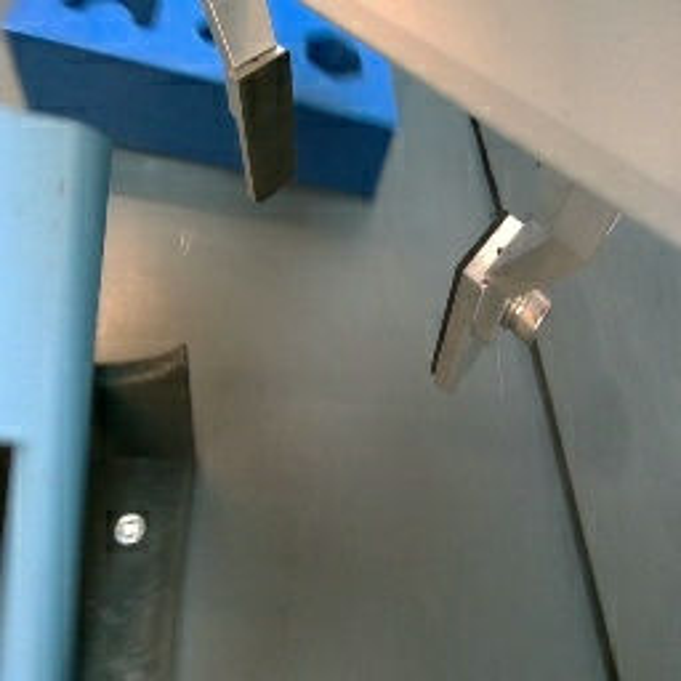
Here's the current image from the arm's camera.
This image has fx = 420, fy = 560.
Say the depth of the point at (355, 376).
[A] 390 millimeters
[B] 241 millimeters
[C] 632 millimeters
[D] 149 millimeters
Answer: [B] 241 millimeters
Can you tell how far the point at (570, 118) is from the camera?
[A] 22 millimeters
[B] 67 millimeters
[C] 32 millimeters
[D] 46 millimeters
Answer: [B] 67 millimeters
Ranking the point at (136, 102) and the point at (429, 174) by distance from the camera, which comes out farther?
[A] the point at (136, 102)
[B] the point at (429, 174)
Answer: [B] the point at (429, 174)
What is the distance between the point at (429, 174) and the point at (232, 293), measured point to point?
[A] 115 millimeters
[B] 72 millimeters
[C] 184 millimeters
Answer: [C] 184 millimeters
